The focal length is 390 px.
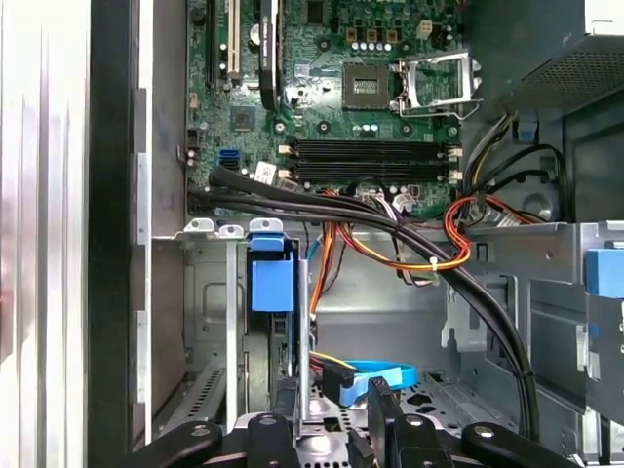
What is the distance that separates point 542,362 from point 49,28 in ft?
1.579

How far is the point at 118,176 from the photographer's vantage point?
17.9 centimetres

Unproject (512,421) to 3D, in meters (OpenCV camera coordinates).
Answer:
(0.143, 0.131, 0.273)

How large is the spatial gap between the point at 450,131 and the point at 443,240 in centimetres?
10.0

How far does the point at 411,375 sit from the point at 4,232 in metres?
0.368

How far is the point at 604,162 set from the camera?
320 mm

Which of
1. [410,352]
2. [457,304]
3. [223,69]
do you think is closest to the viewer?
[457,304]

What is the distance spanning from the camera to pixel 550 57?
24.2cm

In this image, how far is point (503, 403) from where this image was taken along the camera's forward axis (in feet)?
0.937

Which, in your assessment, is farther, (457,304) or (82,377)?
(82,377)

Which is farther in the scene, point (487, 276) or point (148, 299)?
point (487, 276)

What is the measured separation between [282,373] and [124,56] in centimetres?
17.6

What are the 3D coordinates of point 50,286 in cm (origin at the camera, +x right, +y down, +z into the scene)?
(-23.7, 4.3, 34.5)

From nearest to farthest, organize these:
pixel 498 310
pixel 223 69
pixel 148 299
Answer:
1. pixel 148 299
2. pixel 498 310
3. pixel 223 69

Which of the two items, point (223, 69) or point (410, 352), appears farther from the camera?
point (410, 352)

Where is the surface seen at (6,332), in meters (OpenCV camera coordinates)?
(-0.275, 0.085, 0.343)

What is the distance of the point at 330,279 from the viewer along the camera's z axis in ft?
1.183

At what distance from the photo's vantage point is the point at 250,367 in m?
0.203

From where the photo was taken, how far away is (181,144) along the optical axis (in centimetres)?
32.8

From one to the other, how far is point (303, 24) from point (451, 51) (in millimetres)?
134

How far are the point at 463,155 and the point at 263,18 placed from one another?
212 mm

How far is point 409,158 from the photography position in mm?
345

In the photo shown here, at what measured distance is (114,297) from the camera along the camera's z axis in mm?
178
